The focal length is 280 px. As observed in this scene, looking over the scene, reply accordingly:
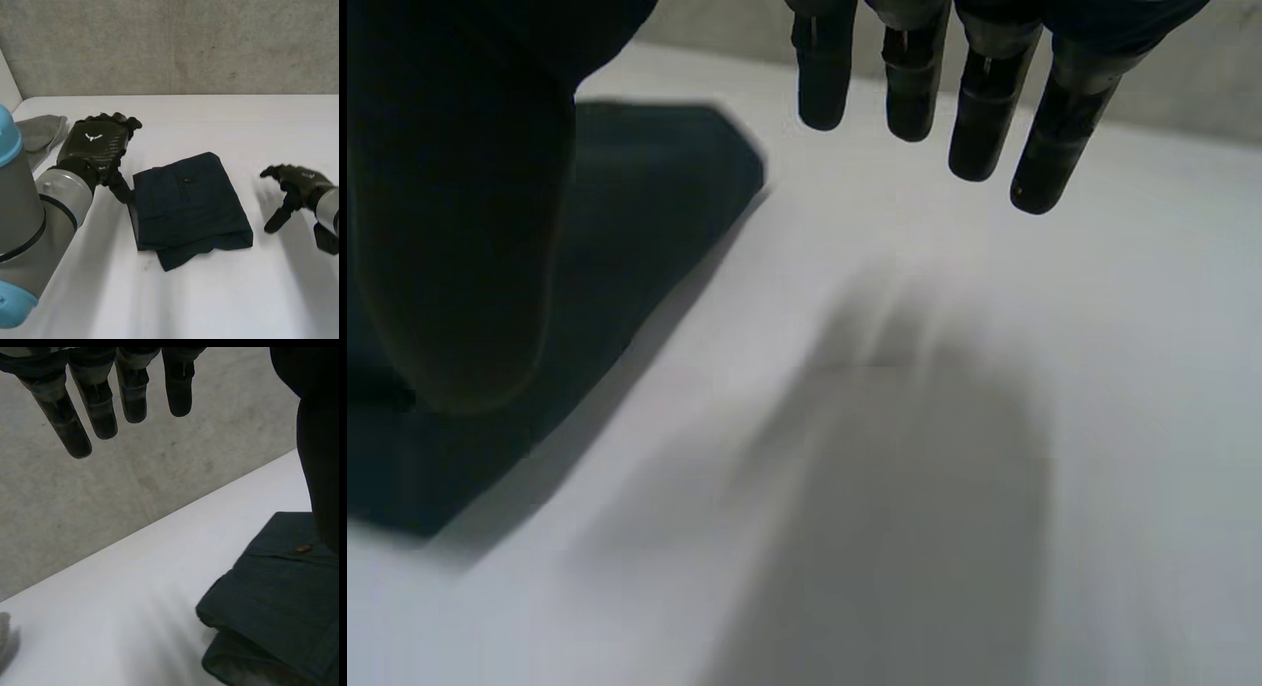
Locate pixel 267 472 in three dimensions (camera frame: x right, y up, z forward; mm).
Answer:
(273, 120, 751)

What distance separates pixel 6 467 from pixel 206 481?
0.483 metres

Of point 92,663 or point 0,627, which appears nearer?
point 92,663

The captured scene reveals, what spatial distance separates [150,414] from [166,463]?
128mm

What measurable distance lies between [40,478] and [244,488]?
491 millimetres

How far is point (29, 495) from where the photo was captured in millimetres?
642

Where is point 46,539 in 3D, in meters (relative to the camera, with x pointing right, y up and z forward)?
(-0.289, -0.054, 0.671)

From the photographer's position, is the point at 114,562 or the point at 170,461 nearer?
the point at 114,562

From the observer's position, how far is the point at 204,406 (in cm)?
74.0

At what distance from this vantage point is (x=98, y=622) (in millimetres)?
411

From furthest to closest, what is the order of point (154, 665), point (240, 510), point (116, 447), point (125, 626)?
point (116, 447), point (240, 510), point (125, 626), point (154, 665)

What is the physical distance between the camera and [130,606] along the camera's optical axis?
0.417 m

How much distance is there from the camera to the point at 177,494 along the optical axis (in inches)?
29.99

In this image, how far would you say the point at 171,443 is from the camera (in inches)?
28.69

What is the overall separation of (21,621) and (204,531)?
14.96 inches

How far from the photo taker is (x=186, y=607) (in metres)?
0.360

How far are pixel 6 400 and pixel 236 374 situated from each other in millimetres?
566

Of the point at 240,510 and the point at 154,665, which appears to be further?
the point at 240,510

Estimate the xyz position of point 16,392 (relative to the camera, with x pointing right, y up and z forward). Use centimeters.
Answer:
(-31.7, 25.9, 59.7)

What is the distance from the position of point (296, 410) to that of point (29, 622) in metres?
0.897

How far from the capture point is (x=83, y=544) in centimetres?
70.2

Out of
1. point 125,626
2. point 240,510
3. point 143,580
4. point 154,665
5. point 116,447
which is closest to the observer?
point 154,665

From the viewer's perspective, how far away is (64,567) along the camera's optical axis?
69.7cm
